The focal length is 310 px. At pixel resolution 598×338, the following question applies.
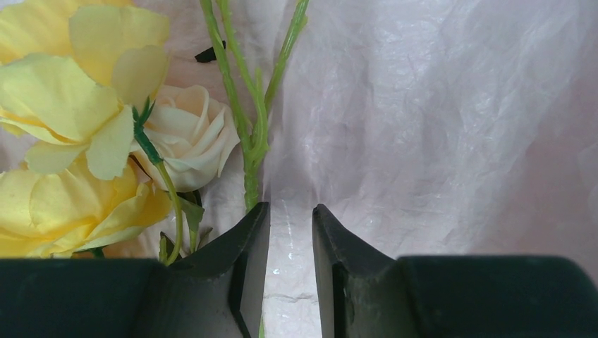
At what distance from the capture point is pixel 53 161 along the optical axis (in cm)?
8.0

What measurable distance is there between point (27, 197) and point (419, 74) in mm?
139

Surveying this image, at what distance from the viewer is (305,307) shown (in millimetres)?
180

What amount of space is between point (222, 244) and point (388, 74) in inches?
3.52

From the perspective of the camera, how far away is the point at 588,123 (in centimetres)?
11.5

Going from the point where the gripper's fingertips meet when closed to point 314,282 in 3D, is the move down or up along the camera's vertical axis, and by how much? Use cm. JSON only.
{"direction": "down", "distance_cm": 4.4}

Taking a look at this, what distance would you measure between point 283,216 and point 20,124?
10.6 centimetres

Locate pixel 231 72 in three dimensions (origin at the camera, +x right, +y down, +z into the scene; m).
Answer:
(-0.025, -0.040, 0.121)

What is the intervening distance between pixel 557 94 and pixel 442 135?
42mm

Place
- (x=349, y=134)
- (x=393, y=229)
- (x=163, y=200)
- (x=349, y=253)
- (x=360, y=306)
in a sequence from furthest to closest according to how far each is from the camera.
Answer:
(x=393, y=229)
(x=349, y=134)
(x=163, y=200)
(x=349, y=253)
(x=360, y=306)

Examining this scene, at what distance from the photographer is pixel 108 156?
78 millimetres

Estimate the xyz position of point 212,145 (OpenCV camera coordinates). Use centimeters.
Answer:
(-3.0, -1.0, 10.9)

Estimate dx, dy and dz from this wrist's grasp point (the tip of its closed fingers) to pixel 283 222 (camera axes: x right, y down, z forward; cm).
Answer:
(-0.3, 0.7, 0.5)

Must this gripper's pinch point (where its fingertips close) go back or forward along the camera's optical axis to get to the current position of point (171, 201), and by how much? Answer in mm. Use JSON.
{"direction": "back", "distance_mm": 42}

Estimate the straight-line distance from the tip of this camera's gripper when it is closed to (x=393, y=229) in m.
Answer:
0.054

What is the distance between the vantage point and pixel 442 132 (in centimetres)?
12.9

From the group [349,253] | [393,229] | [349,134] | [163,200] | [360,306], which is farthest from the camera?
[393,229]

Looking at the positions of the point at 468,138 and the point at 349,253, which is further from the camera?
the point at 468,138

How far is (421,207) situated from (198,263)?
11.1 centimetres

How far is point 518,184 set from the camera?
12.7cm

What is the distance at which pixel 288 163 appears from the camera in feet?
0.460

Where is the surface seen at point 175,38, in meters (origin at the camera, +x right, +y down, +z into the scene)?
(-0.046, -0.052, 0.117)

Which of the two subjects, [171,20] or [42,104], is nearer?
[42,104]

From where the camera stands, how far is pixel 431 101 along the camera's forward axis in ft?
0.407

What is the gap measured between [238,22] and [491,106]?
0.343ft

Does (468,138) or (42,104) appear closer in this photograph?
(42,104)

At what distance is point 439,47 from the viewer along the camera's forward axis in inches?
4.54
